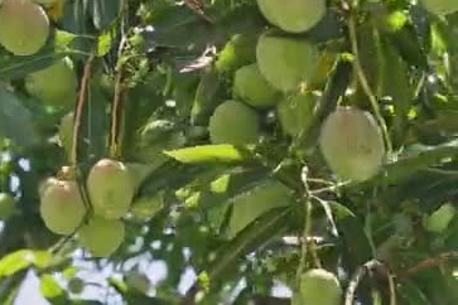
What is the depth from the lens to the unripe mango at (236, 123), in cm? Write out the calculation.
Edges: (208, 125), (259, 125)
Physical span across the view ≈ 7.1 cm
Span in pixels = 259 − 208 = 51 px
Focal length ≈ 4730 px
Distance = focal length × physical span ÷ span in pixels = 4730 × 7.1 ÷ 51 = 658.5 cm
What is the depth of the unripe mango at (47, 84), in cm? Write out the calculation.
Edges: (24, 83), (77, 83)
Physical span across the view ≈ 7.5 cm
Span in pixels = 77 − 24 = 53 px
Distance = focal length × physical span ÷ span in pixels = 4730 × 7.5 ÷ 53 = 669.3 cm
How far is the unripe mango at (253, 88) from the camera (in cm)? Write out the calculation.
Edges: (236, 70), (270, 106)
Physical span across the view ≈ 6.9 cm
Span in pixels = √((270 − 236)² + (106 − 70)²) = 50 px
Distance = focal length × physical span ÷ span in pixels = 4730 × 6.9 ÷ 50 = 652.7 cm
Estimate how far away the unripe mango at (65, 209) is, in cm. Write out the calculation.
Edges: (63, 179), (63, 235)
Physical span across the view ≈ 7.7 cm
Span in pixels = 235 − 179 = 56 px
Distance = focal length × physical span ÷ span in pixels = 4730 × 7.7 ÷ 56 = 650.4 cm
